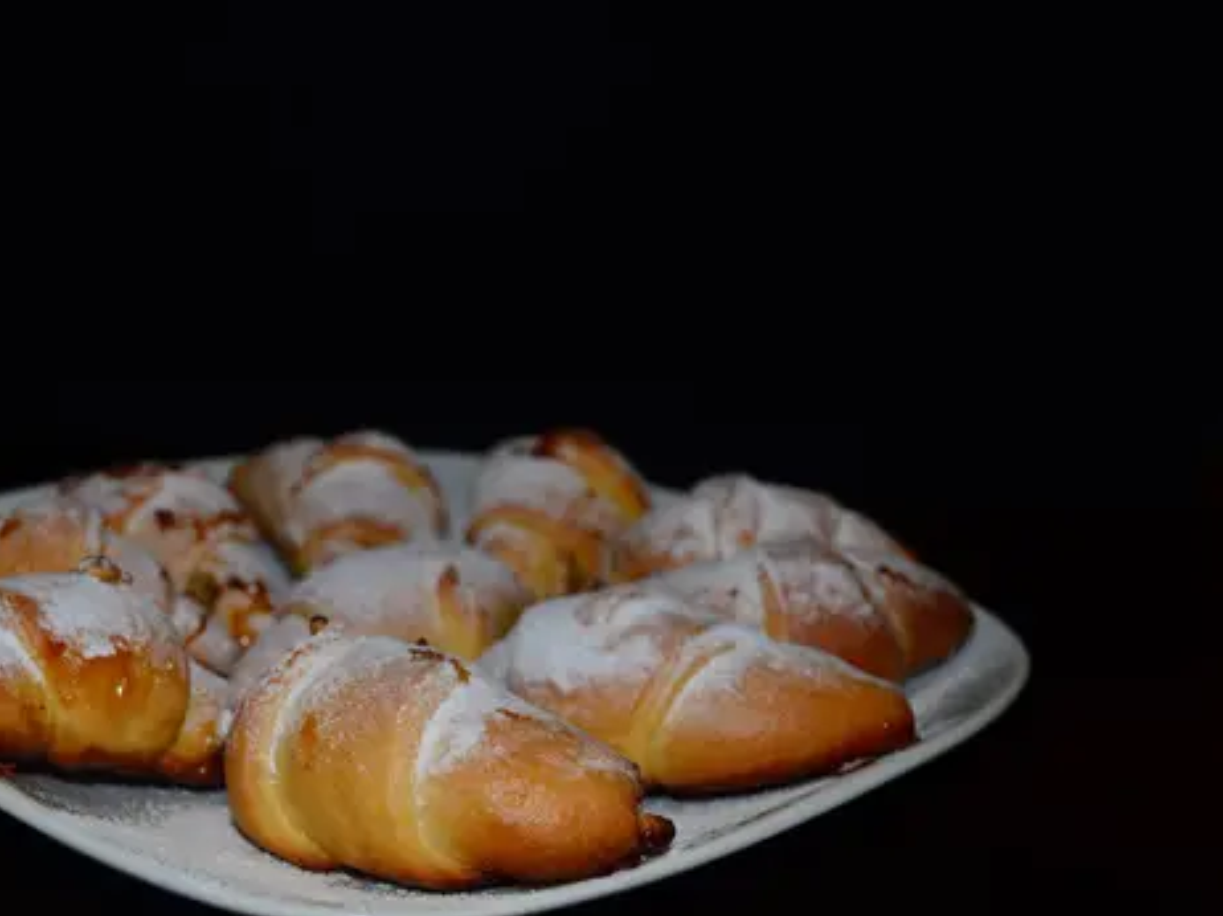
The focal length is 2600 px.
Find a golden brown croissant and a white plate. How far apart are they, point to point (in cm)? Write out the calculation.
Golden brown croissant: at (427, 771), depth ≈ 54.0 cm
White plate: at (340, 898), depth ≈ 53.1 cm
Gap in the image plane ≈ 3.1 cm
Depth gap = 54.0 - 53.1 = 0.9 cm
Total distance = sqrt(gap in the image plane^2 + depth gap^2) = sqrt(3.1^2 + 0.9^2) = 3.2 cm
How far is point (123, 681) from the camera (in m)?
0.60
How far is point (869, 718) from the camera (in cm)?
59.8
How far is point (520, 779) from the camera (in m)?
0.54
